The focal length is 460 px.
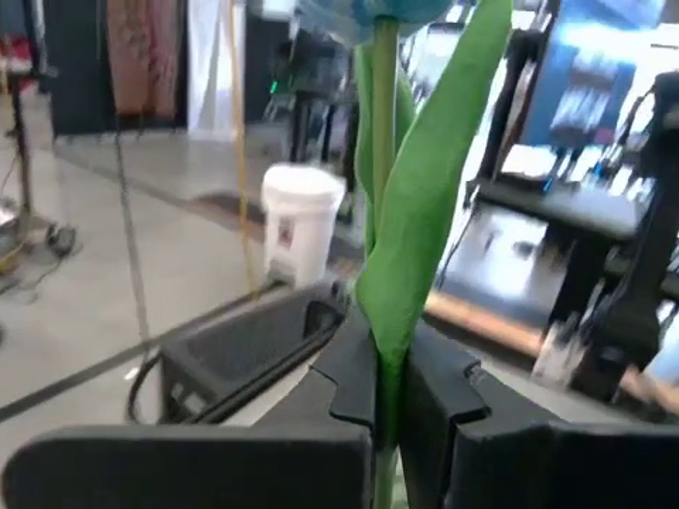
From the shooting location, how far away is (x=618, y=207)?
4.005 ft

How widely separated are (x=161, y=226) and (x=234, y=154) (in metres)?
2.224

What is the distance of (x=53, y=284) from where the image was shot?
2.259 meters

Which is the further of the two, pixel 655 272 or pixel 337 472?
pixel 655 272

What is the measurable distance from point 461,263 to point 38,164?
355.2 centimetres

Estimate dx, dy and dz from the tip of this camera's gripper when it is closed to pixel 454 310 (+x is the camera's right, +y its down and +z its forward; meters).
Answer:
(0.200, 0.082, 0.726)

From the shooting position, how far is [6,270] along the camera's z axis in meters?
2.301

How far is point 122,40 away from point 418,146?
5246 mm

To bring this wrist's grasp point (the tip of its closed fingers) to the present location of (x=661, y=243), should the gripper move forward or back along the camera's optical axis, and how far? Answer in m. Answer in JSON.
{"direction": "forward", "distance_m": 0.475}

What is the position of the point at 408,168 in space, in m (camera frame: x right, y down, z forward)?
(0.012, -0.015, 0.079)

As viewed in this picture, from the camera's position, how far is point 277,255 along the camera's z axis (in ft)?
8.541

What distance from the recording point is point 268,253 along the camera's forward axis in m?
2.656

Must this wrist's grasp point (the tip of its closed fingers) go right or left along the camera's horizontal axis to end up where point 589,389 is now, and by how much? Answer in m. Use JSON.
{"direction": "right", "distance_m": 0.350}

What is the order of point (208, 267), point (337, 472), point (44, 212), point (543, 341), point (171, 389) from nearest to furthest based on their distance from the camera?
1. point (337, 472)
2. point (543, 341)
3. point (171, 389)
4. point (208, 267)
5. point (44, 212)

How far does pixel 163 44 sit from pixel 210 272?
3.311 m

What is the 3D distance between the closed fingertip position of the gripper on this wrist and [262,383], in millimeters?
509

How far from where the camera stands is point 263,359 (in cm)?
107.6

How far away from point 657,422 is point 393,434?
2.286 ft

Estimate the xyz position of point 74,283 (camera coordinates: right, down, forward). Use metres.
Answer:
(-1.345, 0.147, 2.302)

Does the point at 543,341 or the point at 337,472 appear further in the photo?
the point at 543,341

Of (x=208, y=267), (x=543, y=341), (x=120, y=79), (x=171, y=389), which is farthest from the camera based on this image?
(x=120, y=79)

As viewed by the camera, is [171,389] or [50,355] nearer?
[171,389]

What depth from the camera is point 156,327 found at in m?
2.055

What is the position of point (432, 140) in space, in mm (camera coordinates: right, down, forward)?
(16, -19, 78)

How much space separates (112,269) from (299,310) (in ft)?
5.304

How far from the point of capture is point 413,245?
80mm

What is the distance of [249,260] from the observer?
9.095 feet
